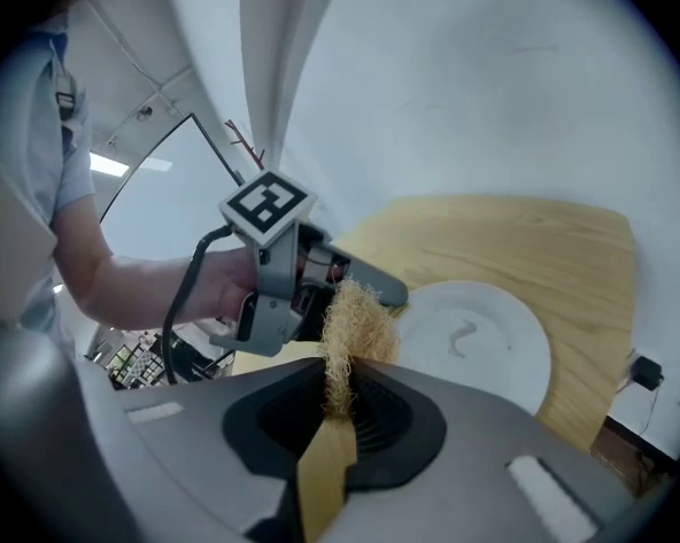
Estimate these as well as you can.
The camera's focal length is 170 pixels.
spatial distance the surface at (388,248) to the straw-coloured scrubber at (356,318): 24.0 centimetres
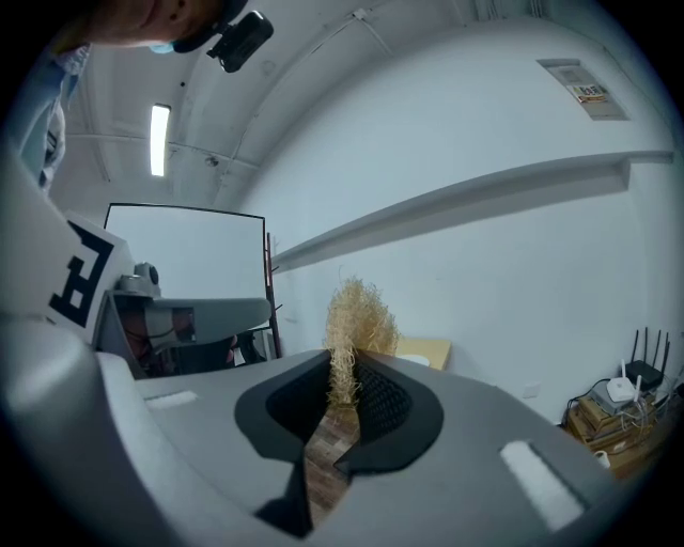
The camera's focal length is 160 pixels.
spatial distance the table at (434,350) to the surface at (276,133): 256.7 centimetres
